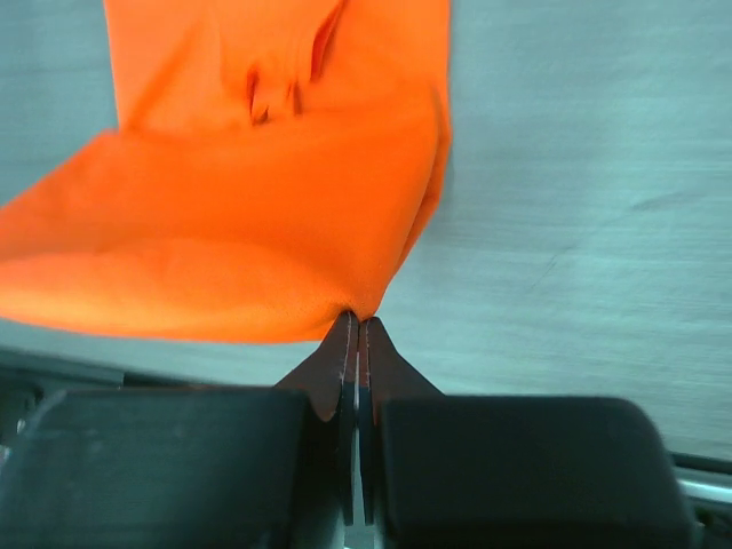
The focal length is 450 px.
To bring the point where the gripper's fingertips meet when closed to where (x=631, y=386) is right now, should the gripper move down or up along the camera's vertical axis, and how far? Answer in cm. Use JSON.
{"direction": "down", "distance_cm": 4.9}

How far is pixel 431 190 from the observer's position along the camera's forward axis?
0.264 m

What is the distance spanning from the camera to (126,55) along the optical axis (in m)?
0.297

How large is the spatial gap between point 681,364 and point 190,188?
0.983 feet

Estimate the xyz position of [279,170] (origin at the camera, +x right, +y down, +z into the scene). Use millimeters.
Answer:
(-50, -58, 254)

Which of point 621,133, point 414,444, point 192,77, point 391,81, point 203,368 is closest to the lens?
point 414,444

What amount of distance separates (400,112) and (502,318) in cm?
13.8

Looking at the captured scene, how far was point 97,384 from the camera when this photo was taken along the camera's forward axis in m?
0.376

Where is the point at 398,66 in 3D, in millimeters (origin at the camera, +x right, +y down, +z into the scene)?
(18, -119, 257)

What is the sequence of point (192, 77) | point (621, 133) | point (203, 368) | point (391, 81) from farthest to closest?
point (203, 368) > point (192, 77) > point (391, 81) > point (621, 133)

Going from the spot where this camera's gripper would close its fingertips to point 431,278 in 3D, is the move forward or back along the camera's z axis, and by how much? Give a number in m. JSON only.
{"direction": "forward", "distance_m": 0.134}

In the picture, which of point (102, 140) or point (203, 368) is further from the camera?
point (203, 368)

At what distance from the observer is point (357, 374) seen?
96 mm

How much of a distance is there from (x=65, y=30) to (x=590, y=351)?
41.2 centimetres

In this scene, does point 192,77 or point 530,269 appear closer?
point 530,269

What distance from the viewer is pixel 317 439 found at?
0.044 m

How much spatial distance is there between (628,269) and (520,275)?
2.29 inches

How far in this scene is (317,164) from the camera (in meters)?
0.251

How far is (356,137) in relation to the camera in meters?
0.258

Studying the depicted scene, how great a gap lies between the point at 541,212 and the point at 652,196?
0.187 feet

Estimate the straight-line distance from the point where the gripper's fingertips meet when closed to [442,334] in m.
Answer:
0.151

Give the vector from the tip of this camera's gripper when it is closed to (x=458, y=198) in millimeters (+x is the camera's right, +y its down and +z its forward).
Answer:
(57, -63, 119)

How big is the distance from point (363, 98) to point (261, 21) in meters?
0.075

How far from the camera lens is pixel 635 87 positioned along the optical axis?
0.231 meters

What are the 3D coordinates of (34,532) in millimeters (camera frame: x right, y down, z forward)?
(-21, 17, 29)

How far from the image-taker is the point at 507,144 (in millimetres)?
254

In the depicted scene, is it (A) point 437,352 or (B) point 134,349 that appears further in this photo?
(B) point 134,349
